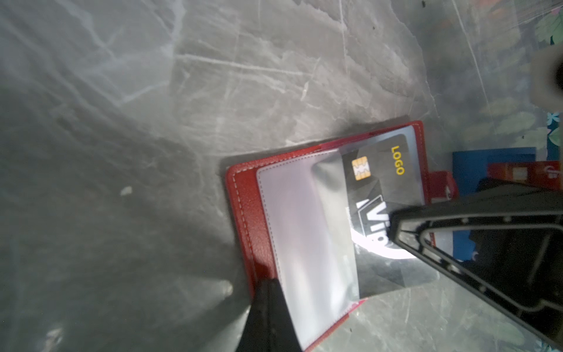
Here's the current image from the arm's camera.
Could a small leftward step, from the camera's view, help line the gripper up with the dark credit card near (x=380, y=170)?
No
If one arm comes in from the left edge of the photo and another from the right, which arm is farther from the small blue tray near (x=470, y=170), right or left?
Left
